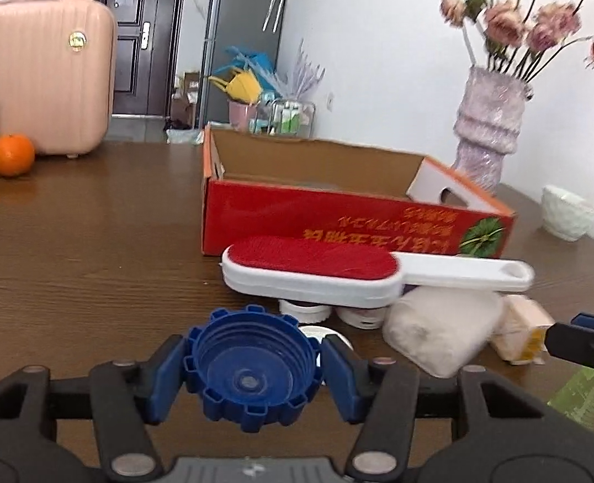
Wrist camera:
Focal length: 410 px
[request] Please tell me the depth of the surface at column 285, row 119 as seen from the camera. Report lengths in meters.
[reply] 2.08
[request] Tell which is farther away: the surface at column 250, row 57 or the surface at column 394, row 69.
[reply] surface at column 250, row 57
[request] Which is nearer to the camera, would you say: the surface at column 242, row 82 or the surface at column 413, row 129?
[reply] surface at column 413, row 129
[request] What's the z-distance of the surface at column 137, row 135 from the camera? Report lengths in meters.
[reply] 3.70
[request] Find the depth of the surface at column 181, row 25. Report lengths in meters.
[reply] 4.11
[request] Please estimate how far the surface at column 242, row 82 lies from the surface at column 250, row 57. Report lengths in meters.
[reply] 0.18
